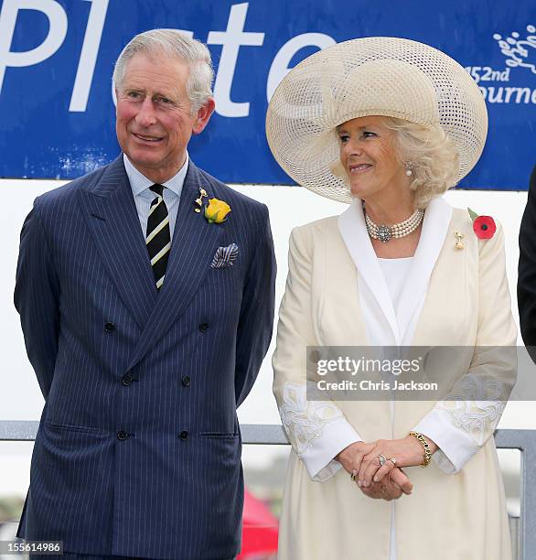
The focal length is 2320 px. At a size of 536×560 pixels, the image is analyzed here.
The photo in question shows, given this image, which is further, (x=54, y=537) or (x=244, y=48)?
(x=244, y=48)

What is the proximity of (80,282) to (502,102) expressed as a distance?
2875 mm

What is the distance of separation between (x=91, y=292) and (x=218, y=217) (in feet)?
1.78

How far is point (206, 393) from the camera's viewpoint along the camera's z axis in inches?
264

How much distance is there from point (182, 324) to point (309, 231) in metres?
0.64

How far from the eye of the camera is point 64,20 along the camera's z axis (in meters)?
9.03

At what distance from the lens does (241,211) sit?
7.23 metres

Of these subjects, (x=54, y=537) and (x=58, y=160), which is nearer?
(x=54, y=537)

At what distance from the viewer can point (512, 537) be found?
9352mm

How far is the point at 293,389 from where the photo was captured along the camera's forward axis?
21.8ft

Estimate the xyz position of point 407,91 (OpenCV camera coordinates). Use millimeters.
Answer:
(408, -549, 6773)

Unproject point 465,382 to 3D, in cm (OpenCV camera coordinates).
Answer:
(56, 29, 654)

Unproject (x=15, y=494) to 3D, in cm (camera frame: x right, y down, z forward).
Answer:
(-100, 85, 919)

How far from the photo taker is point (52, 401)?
6770 mm

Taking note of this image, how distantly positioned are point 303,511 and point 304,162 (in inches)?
52.6

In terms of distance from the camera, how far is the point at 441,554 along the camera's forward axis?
6430 mm

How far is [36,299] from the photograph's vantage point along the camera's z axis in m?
6.99

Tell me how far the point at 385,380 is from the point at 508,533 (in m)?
0.56

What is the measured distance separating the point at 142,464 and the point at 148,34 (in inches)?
54.1

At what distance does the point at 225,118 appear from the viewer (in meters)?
9.07
